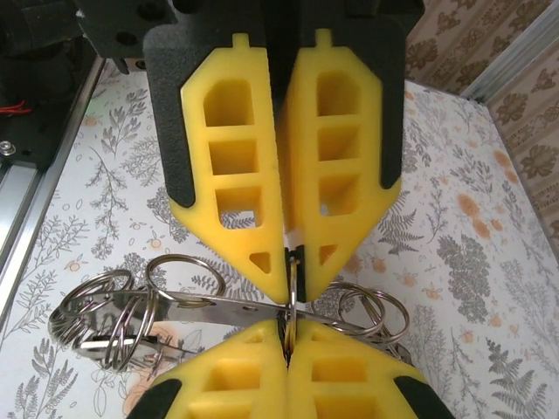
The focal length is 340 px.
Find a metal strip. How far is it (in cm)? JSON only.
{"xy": [542, 32], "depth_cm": 64.4}
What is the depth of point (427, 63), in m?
0.722
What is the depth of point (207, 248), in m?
0.353
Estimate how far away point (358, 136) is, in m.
0.086
